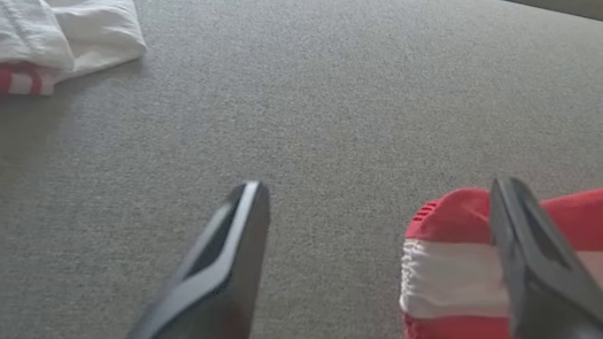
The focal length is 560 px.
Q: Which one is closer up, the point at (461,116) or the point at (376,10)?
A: I'd say the point at (461,116).
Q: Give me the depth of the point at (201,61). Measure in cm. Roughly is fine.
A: 28 cm or so.
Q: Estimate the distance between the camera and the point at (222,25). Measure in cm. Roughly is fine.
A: Around 31 cm.
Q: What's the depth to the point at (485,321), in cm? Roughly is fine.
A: About 16 cm.
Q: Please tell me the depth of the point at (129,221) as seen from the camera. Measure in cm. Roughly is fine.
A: About 21 cm from the camera.
